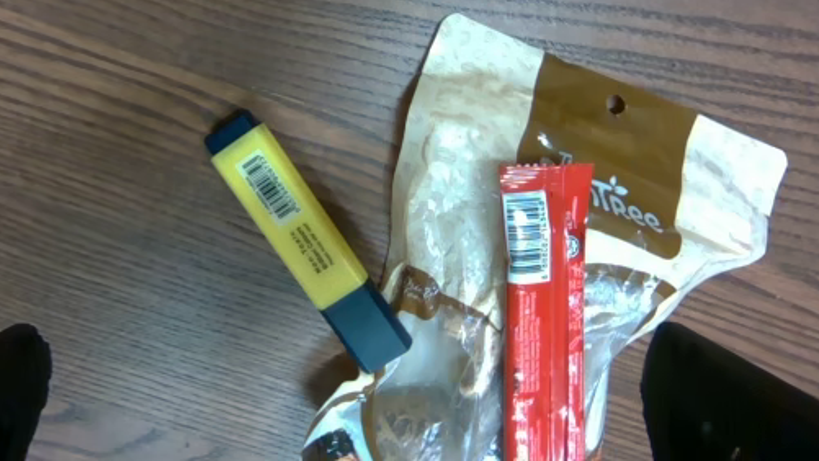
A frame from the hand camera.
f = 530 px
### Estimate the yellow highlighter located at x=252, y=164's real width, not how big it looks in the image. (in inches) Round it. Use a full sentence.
A gripper closing on the yellow highlighter located at x=252, y=164 needs an opening of about 1 in.

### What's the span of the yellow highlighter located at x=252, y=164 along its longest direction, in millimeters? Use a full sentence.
The maximum extent of the yellow highlighter located at x=252, y=164 is roughly 116 mm.

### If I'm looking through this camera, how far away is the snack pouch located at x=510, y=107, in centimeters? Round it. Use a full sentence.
The camera is separated from the snack pouch located at x=510, y=107 by 20 cm.

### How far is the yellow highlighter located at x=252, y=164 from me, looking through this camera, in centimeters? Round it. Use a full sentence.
The yellow highlighter located at x=252, y=164 has a depth from the camera of 20 cm.

